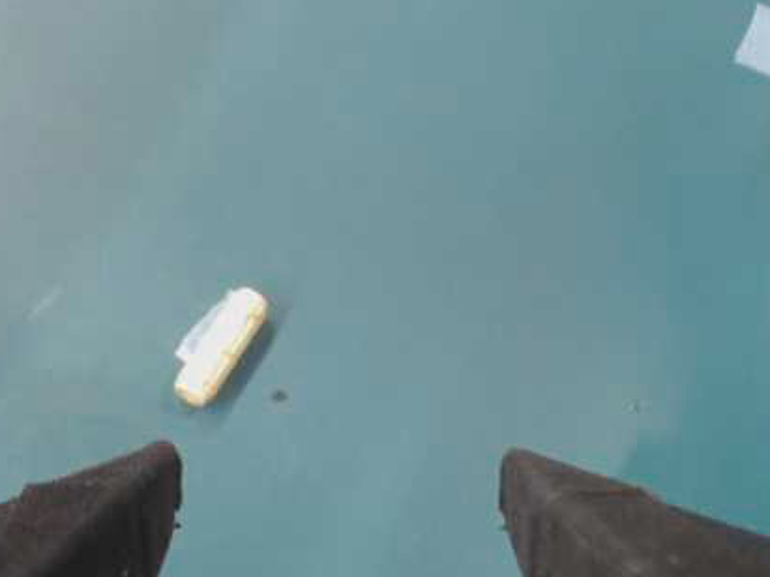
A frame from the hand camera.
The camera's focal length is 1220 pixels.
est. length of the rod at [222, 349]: 27 millimeters.
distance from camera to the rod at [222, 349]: 240 millimeters.
